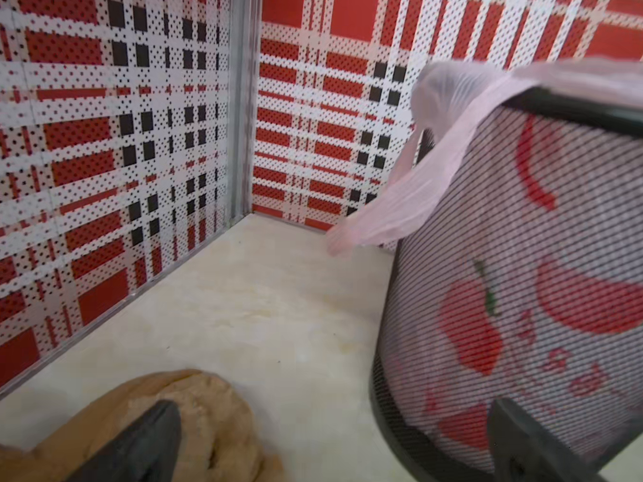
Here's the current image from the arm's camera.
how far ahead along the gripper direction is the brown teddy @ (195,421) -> Roughly 0.046 metres ahead of the tips.
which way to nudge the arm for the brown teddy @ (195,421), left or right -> Left for the brown teddy @ (195,421).
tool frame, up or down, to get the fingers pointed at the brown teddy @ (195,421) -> Shift down.
